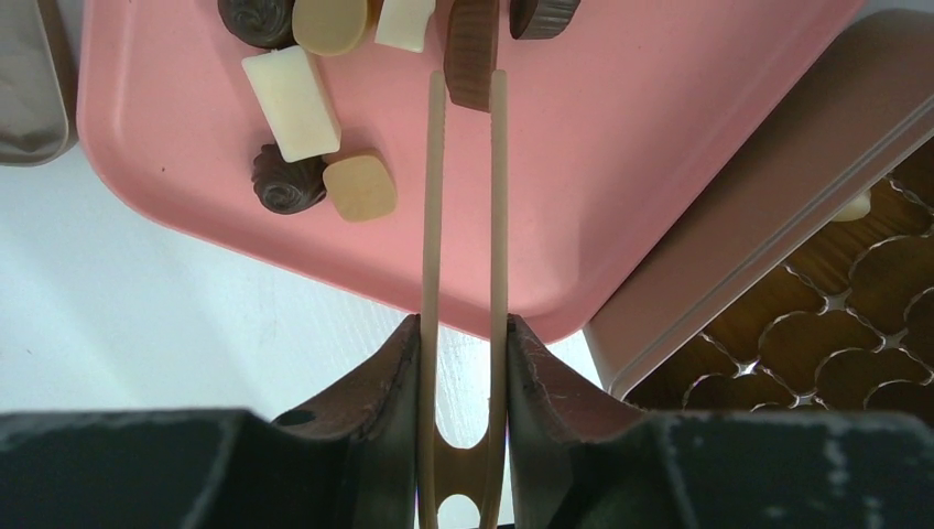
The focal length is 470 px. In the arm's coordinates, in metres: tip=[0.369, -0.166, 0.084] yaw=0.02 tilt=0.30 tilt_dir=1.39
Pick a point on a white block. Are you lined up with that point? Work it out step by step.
White block: pixel (283, 76)
Where the gripper would land: (455, 219)
Gap right in the image ≈ -0.057 m
Gap up in the image ≈ 0.063 m
Image right, in the arm's axes = (cos(yaw), sin(yaw)) = (cos(0.02), sin(0.02)) = (1.000, 0.020)
Image up, in the arm's axes = (-sin(yaw), cos(yaw)) = (-0.020, 1.000)
Move = gap right · image right + gap up · image up = -0.057 · (1.000, 0.020) + 0.063 · (-0.020, 1.000) = (-0.058, 0.062) m
Goal = tip + move = (0.369, -0.166) + (-0.058, 0.062) = (0.311, -0.104) m
Distance to move = √((-0.058)² + 0.062²) = 0.085 m
Lined up (within 0.02 m)? 0.085 ≥ 0.02, so no
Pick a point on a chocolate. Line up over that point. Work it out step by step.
Chocolate: pixel (290, 190)
Where the gripper would land: (455, 219)
Gap right in the image ≈ -0.063 m
Gap up in the image ≈ 0.023 m
Image right, in the arm's axes = (cos(yaw), sin(yaw)) = (cos(0.02), sin(0.02)) = (1.000, 0.020)
Image up, in the arm's axes = (-sin(yaw), cos(yaw)) = (-0.020, 1.000)
Move = gap right · image right + gap up · image up = -0.063 · (1.000, 0.020) + 0.023 · (-0.020, 1.000) = (-0.063, 0.022) m
Goal = tip + move = (0.369, -0.166) + (-0.063, 0.022) = (0.306, -0.144) m
Distance to move = √((-0.063)² + 0.022²) = 0.067 m
Lined up already (within 0.02 m)? 0.067 ≥ 0.02, so no
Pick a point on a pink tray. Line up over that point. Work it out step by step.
Pink tray: pixel (643, 94)
Where the gripper would land: (455, 219)
Gap right in the image ≈ 0.073 m
Gap up in the image ≈ 0.053 m
Image right, in the arm's axes = (cos(yaw), sin(yaw)) = (cos(0.02), sin(0.02)) = (1.000, 0.020)
Image up, in the arm's axes = (-sin(yaw), cos(yaw)) = (-0.020, 1.000)
Move = gap right · image right + gap up · image up = 0.073 · (1.000, 0.020) + 0.053 · (-0.020, 1.000) = (0.072, 0.054) m
Goal = tip + move = (0.369, -0.166) + (0.072, 0.054) = (0.441, -0.112) m
Distance to move = √(0.072² + 0.054²) = 0.090 m
Lined up already (within 0.02 m)? 0.090 ≥ 0.02, so no
